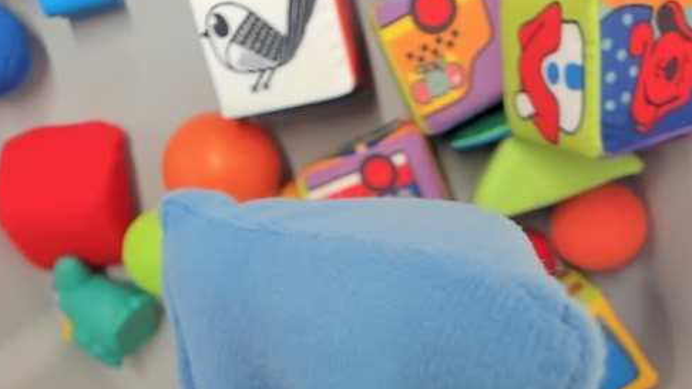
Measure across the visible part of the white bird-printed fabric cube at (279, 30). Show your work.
True size: about 8.4 cm
Endpoints: (202, 46), (350, 16)
Apparent size = sqrt((350 - 202)^2 + (46 - 16)^2) = 151 px
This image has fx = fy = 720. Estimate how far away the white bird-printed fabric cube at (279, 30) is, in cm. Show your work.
Distance = focal length * true size / apparent size = 720 * 8.4 / 151 = 40.1 cm
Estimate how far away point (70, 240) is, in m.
0.473
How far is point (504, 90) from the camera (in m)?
0.393
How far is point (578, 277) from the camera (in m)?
0.488
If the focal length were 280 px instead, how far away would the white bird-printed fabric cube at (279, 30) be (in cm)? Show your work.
Distance = focal length * true size / apparent size = 280 * 8.4 / 151 = 15.6 cm
